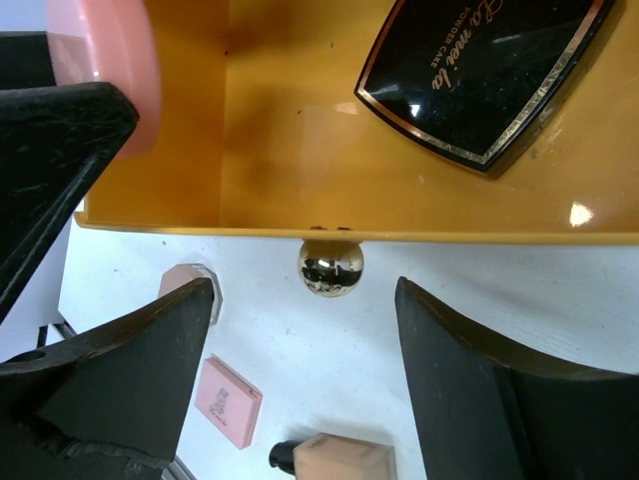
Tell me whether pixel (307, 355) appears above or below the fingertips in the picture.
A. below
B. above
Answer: A
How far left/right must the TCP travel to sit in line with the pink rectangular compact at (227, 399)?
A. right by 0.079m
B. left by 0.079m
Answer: B
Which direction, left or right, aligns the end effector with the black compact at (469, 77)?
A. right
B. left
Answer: A
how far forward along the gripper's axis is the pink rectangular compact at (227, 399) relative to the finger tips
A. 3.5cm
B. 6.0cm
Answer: A
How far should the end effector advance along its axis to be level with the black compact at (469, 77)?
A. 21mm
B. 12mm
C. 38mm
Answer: C
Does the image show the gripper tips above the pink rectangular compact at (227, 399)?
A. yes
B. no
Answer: A
